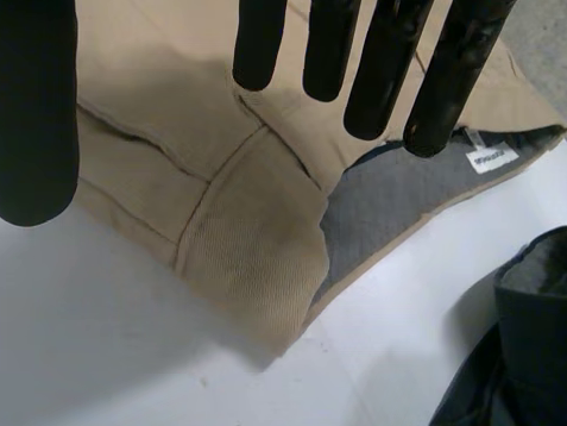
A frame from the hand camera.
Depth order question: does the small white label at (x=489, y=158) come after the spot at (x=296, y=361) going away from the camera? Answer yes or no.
yes
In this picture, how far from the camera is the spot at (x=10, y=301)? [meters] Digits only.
0.11
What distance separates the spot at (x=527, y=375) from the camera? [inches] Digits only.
7
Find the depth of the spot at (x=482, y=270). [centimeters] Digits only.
26
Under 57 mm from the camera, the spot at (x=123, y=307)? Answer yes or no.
no
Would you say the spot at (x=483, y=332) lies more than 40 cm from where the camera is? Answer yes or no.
no
